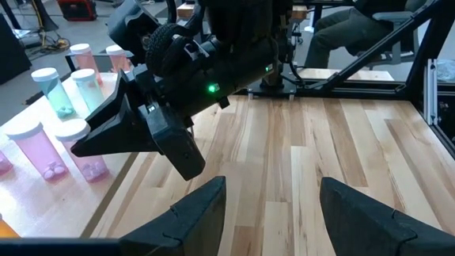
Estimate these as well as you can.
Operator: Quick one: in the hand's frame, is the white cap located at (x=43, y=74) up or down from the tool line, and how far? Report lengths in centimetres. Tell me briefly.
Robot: It's 2.9 cm up in the gripper's frame.
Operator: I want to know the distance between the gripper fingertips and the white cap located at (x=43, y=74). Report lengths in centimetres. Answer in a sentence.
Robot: The distance from the fingertips to the white cap located at (x=43, y=74) is 36.7 cm.
